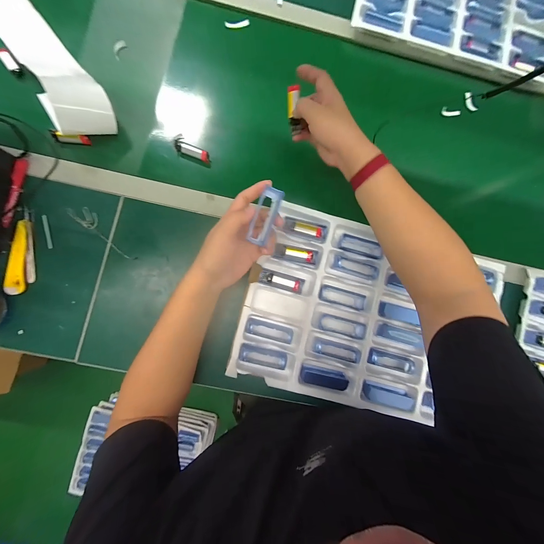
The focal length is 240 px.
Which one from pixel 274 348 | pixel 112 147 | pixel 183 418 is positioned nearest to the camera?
pixel 274 348

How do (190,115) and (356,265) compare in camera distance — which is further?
(190,115)

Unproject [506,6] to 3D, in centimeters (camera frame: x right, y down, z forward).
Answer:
(51.4, -58.3, 52.4)

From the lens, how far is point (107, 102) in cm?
40.9

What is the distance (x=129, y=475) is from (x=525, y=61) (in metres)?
1.00

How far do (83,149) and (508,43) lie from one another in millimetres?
902

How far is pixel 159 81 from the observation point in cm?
48.5

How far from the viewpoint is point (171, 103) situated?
49.2 cm

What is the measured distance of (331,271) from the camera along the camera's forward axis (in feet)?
1.46

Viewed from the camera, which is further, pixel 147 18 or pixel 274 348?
pixel 147 18

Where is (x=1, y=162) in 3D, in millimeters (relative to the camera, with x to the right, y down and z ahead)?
(-447, -181, 395)

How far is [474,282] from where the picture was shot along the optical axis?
0.29 metres

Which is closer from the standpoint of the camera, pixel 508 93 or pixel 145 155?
pixel 145 155

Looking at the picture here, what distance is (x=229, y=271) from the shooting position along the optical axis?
329 mm

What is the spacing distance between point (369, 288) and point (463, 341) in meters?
0.18

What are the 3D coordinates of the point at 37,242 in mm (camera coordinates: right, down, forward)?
(-403, -51, 411)

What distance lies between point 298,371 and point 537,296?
0.50 metres

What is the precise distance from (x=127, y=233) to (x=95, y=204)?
0.07 metres

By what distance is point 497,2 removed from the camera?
1.727ft

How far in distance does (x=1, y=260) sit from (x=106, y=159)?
246mm

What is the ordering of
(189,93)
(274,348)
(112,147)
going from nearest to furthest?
(274,348) → (112,147) → (189,93)

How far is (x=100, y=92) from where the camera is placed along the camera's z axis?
15.92 inches

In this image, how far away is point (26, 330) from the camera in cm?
40.6
